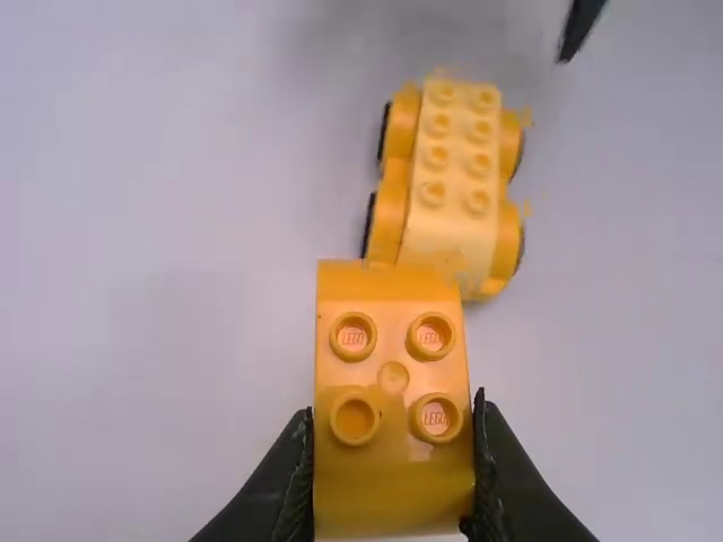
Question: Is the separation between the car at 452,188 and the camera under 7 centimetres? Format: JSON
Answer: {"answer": false}

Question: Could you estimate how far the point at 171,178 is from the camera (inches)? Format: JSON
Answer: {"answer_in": 7.7}

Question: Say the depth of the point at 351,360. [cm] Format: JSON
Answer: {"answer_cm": 9.1}

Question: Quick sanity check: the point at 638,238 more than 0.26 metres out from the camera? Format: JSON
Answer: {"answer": false}

